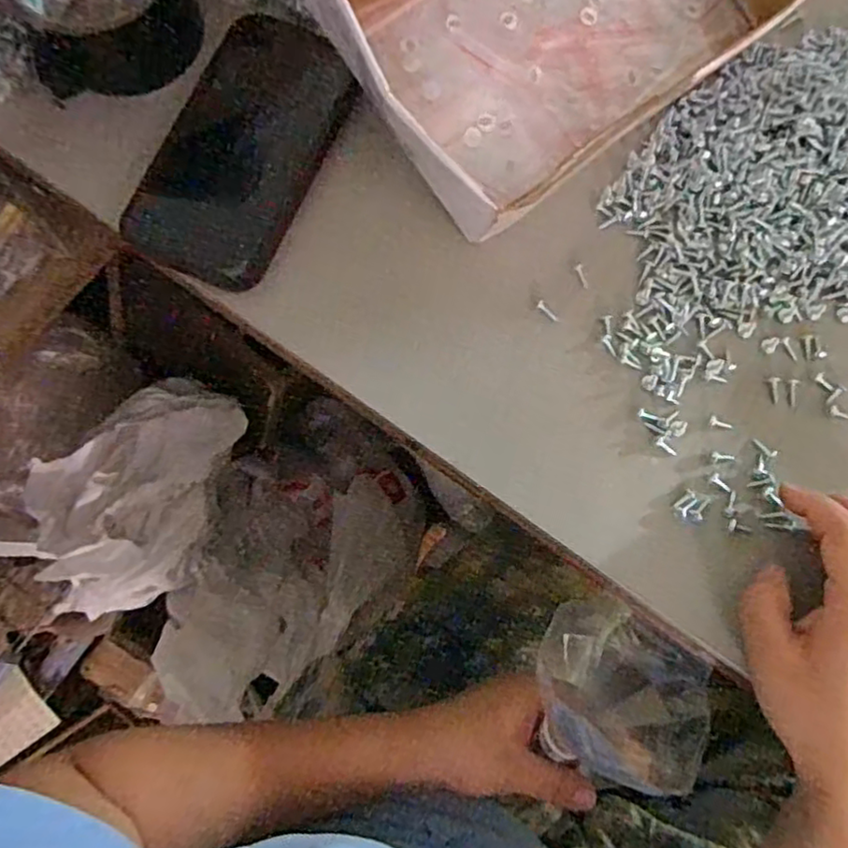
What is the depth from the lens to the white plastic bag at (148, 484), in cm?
65.1
